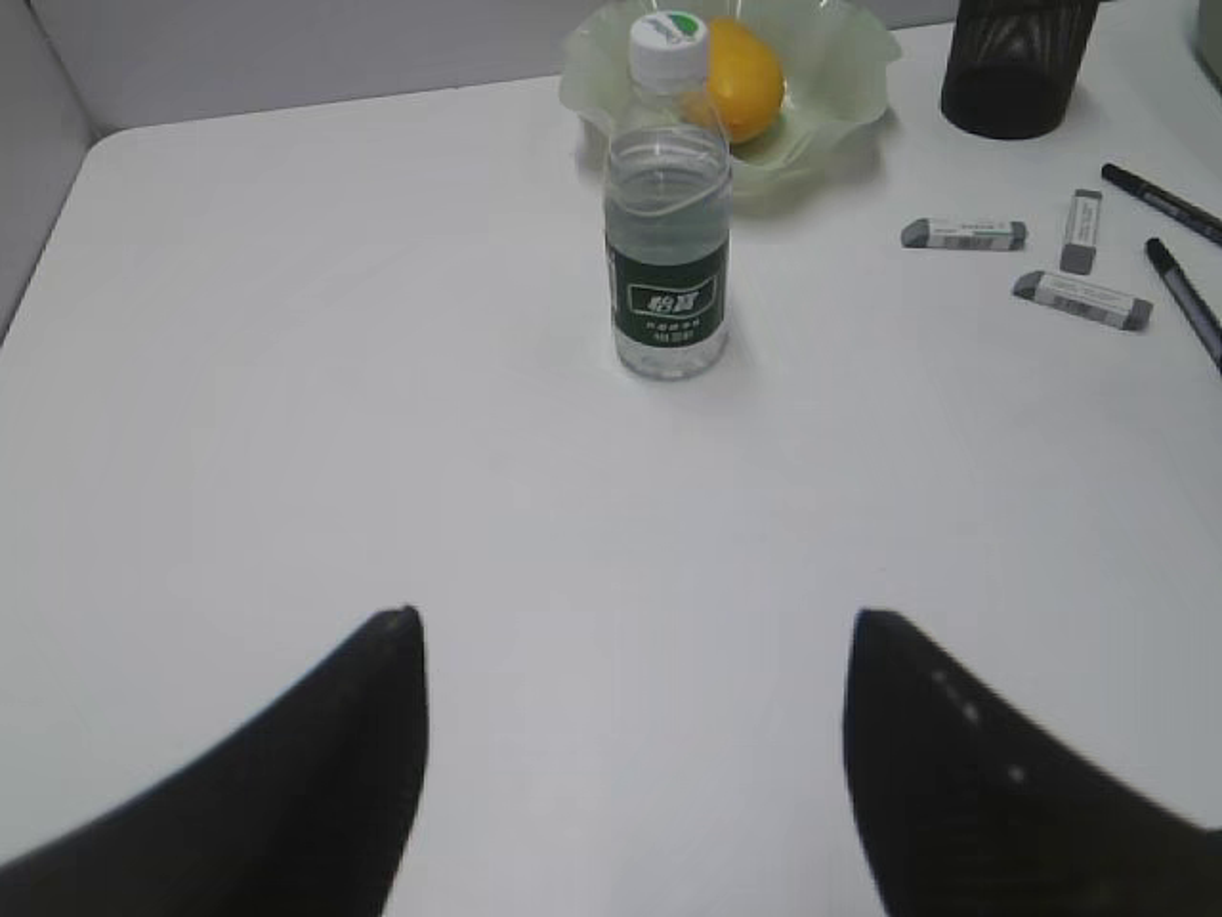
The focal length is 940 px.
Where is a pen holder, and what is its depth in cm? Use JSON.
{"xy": [1012, 58], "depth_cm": 56.9}
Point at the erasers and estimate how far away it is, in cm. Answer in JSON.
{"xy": [965, 234], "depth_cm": 52.7}
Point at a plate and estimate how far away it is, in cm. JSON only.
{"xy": [841, 98], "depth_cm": 60.7}
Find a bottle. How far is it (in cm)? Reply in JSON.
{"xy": [669, 251], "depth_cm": 42.0}
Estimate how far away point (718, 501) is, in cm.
42.8
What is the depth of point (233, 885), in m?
0.066
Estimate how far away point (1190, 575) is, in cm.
38.8
